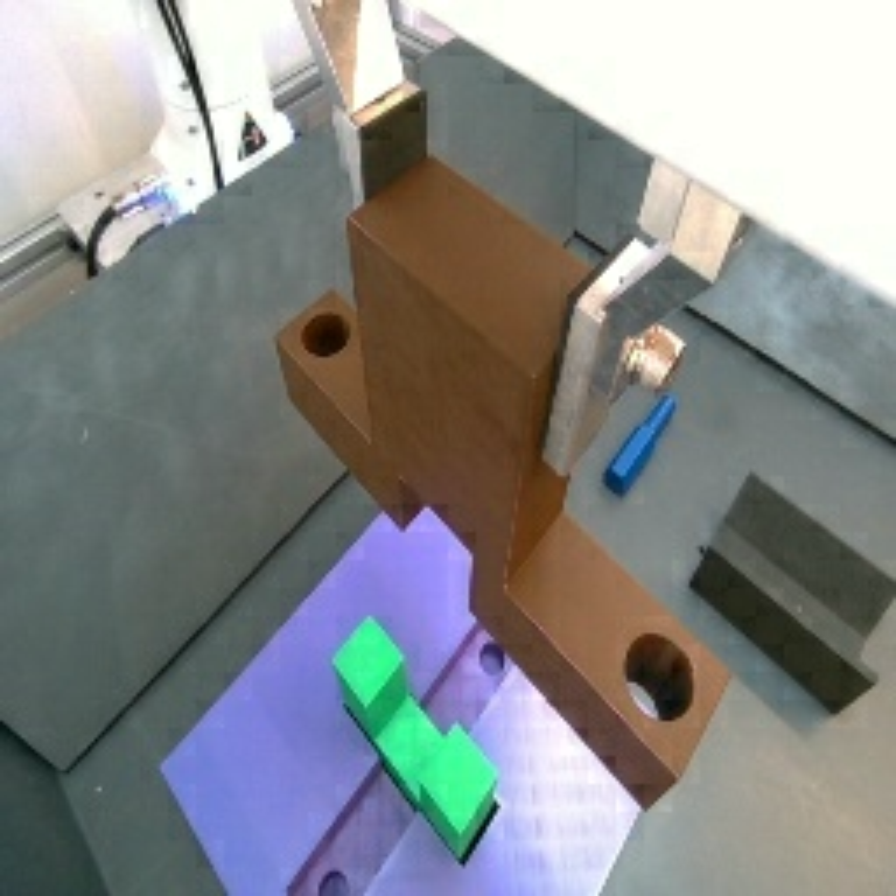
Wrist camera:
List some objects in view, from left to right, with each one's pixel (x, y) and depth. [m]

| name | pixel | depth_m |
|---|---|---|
| purple base plate | [278, 764] | 0.337 |
| green plastic block | [369, 666] | 0.310 |
| green plastic block | [407, 743] | 0.332 |
| green plastic block | [456, 782] | 0.281 |
| blue plastic peg | [635, 453] | 0.487 |
| black plastic block | [778, 575] | 0.444 |

